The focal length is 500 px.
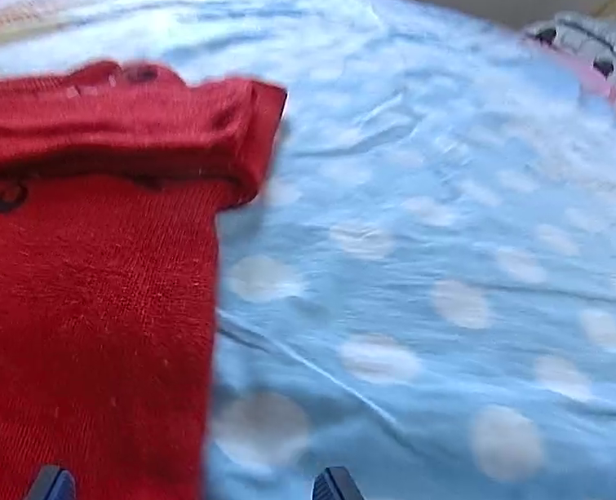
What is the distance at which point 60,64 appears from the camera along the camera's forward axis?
17.69 inches

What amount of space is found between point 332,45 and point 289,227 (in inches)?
16.91

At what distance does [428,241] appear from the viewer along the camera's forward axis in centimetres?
25.9

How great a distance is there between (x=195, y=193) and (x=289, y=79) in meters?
0.258

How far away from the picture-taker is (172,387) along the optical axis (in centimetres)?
15.3

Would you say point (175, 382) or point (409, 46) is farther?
point (409, 46)

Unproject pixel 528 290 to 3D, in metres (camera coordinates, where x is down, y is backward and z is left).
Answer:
(0.016, -0.243, -0.115)

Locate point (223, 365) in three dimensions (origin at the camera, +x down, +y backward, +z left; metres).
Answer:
(0.040, -0.169, 0.029)

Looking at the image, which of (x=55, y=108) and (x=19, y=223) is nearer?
(x=19, y=223)

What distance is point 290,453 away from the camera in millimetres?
147

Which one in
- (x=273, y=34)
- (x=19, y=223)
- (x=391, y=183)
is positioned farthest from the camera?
(x=273, y=34)

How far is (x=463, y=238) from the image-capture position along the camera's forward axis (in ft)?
0.880

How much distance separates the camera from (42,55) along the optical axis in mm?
476

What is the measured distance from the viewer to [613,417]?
0.184 meters

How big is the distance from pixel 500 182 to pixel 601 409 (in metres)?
0.193

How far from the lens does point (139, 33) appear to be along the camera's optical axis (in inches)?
21.74

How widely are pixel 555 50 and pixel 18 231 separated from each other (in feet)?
4.719

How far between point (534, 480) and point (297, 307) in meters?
0.114

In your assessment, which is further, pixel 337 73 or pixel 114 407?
pixel 337 73

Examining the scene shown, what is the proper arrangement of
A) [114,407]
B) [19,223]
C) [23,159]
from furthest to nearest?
[23,159]
[19,223]
[114,407]

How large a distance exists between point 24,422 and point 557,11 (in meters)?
2.771

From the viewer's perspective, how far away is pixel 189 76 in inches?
17.01

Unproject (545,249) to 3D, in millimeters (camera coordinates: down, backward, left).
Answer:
(-6, -283, -146)
